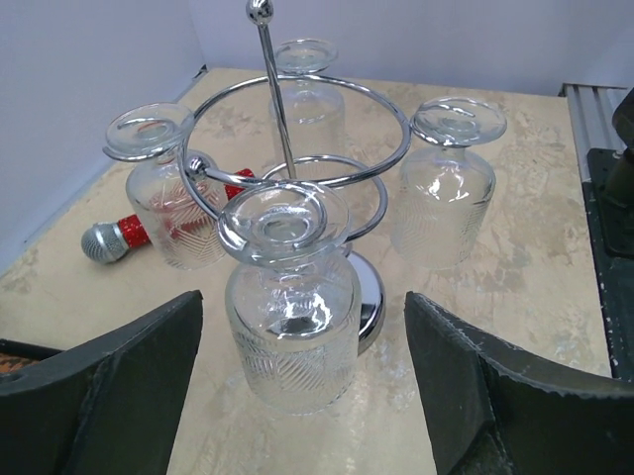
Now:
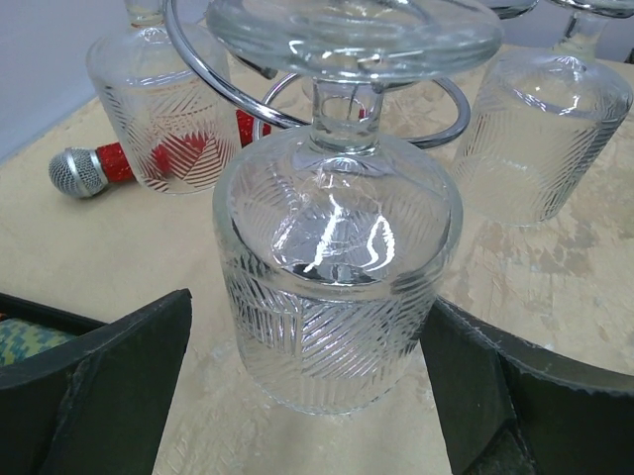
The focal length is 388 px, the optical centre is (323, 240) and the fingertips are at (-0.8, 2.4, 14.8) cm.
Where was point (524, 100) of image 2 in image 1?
[425, 192]
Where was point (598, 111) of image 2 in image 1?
[472, 195]
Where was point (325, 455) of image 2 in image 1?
[319, 452]
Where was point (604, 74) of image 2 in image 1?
[475, 167]
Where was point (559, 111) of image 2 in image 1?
[448, 200]
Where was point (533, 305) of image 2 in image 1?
[478, 319]
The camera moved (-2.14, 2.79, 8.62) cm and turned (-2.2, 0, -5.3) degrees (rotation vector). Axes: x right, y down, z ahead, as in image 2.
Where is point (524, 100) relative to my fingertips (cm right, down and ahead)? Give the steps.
Match in image 1: (425, 192)
Lens distortion: small
With the camera's turn undone = (425, 192) rotated by (2.2, 0, 5.3) degrees = (430, 187)
Shift in x = 430 − 524 = -94 px
Pixels from centre = 430 − 323 = 107 px
Depth = (focal length × move right − pixels from centre × move ahead) / shift = (388 × (-2.14) − 107 × 8.62) / (-94) = (-830.32 − 922.34) / (-94) = -1752.66 / (-94) = 18.6 cm
Right of the camera ≈ 9.8 cm
Down from the camera ≈ -6.8 cm
Offset = (right, down, depth) − fingertips = (9.8, -6.8, 18.6) − (-0.8, 2.4, 14.8) = (10.6, -9.2, 3.8) cm
Between the fingers? no
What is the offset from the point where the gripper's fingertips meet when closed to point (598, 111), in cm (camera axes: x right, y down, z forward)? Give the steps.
Match in image 1: (472, 195)
Lens distortion: small
With the camera's turn undone = (472, 195) rotated by (2.2, 0, 5.3) degrees = (477, 194)
Shift in x = 477 − 598 = -121 px
Pixels from centre = 477 − 323 = 154 px
Depth = (focal length × move right − pixels from centre × move ahead) / shift = (388 × (-2.14) − 154 × 8.62) / (-121) = (-830.32 − 1327.48) / (-121) = -2157.8 / (-121) = 17.8 cm
Right of the camera ≈ 12.8 cm
Down from the camera ≈ -6.1 cm
Offset = (right, down, depth) − fingertips = (12.8, -6.1, 17.8) − (-0.8, 2.4, 14.8) = (13.6, -8.5, 3.0) cm
Between the fingers? no
